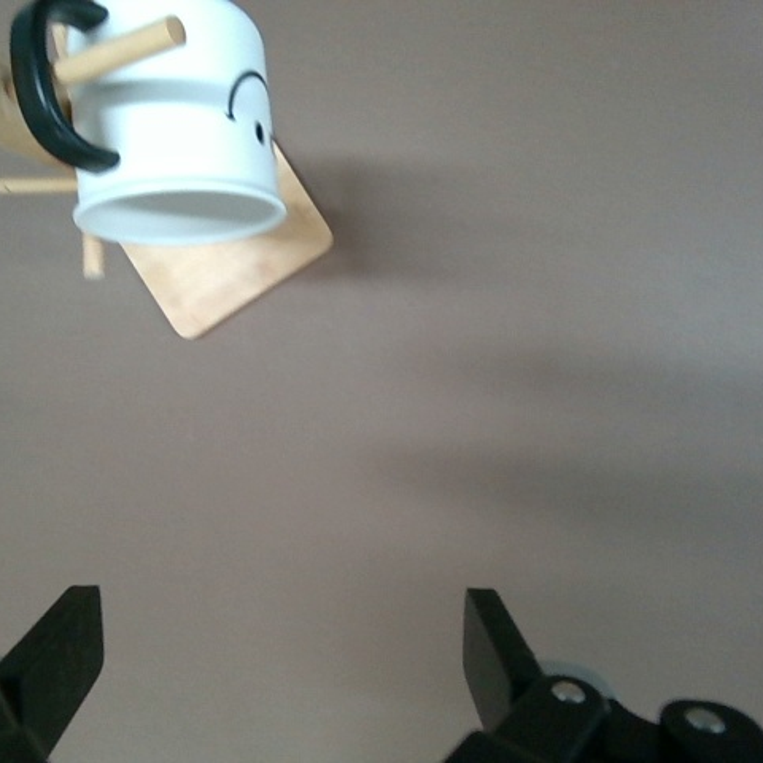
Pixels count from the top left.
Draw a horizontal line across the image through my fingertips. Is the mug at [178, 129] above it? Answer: Yes.
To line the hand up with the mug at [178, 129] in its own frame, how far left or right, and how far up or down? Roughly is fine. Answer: Left: 0.05 meters, up: 0.16 meters.
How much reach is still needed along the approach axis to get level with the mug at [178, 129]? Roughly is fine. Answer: 0.09 meters.
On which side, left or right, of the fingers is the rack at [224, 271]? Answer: Left.
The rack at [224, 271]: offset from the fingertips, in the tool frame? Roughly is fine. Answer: Left: 0.07 meters, up: 0.13 meters, forward: 0.38 meters.
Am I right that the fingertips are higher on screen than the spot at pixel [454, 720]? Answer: Yes.
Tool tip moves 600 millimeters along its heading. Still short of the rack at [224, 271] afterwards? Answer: No.
